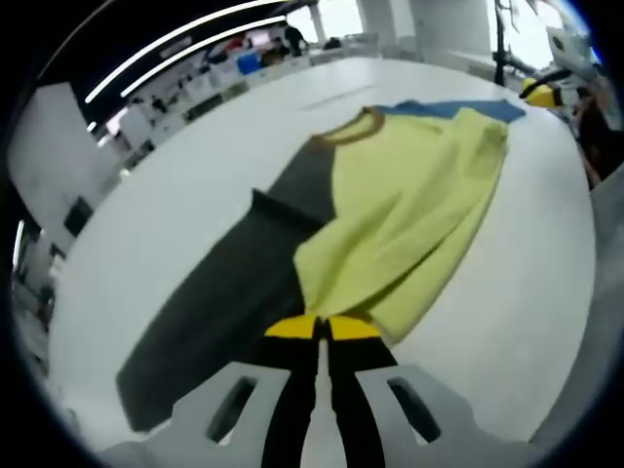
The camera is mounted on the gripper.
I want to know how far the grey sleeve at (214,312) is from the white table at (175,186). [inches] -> 11.7
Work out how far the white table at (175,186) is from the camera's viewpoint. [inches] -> 12.7
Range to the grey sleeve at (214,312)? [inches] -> 6.0
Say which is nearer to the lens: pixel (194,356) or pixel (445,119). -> pixel (194,356)
